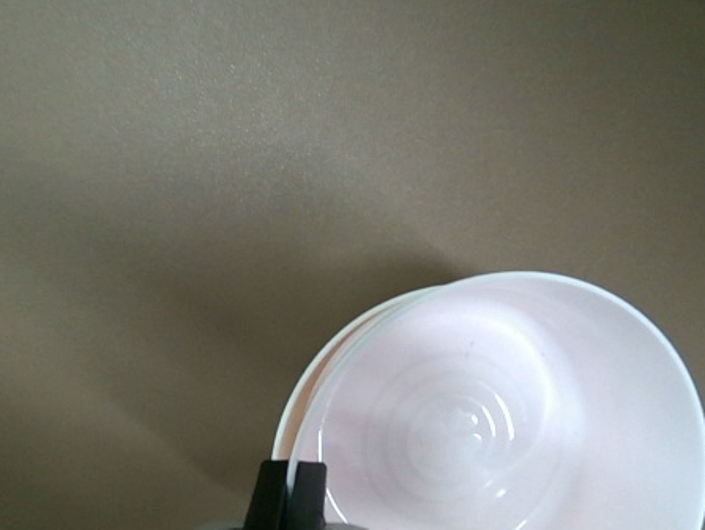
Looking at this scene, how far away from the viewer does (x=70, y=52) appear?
207 millimetres

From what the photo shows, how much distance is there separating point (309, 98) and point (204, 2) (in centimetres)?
4.9

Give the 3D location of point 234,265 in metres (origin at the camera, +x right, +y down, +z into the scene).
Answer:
(-0.044, 0.000, 0.223)

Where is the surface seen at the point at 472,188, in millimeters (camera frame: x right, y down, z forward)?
(44, -28, 229)

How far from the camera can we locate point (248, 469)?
234 millimetres

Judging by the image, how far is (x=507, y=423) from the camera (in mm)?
205

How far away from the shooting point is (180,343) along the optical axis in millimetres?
225

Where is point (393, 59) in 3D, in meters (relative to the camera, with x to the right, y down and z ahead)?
(0.015, -0.074, 0.220)

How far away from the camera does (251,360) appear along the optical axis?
22.8cm

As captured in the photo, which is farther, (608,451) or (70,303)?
(70,303)

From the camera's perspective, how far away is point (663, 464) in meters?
0.174

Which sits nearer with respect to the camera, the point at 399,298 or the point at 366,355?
the point at 366,355

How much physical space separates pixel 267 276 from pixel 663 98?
163 mm

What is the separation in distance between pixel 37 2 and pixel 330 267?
13.7 centimetres

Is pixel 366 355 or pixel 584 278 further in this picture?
pixel 584 278

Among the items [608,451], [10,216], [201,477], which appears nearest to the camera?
[608,451]

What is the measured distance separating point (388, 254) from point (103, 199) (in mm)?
105

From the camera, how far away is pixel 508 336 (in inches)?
7.82

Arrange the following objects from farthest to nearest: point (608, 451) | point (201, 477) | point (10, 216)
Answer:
point (201, 477), point (10, 216), point (608, 451)

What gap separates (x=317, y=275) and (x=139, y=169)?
0.244ft

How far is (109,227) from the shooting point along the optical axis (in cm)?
21.6

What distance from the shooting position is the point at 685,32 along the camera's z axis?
23.0cm

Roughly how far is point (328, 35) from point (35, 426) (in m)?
0.180
